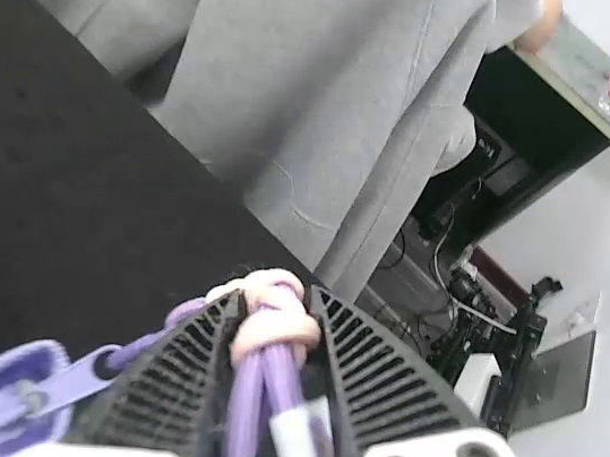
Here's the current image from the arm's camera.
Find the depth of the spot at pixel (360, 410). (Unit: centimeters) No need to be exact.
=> 9 cm.
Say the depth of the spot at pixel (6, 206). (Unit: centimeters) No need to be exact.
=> 36 cm.
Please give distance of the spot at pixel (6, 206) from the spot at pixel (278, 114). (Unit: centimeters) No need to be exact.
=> 27 cm.
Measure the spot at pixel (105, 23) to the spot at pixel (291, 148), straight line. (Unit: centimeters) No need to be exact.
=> 22 cm.
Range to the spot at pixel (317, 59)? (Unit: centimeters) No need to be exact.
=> 49 cm.
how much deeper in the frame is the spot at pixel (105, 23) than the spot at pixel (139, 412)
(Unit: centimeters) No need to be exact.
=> 43 cm.
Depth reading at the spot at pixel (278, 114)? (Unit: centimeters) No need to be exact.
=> 54 cm.
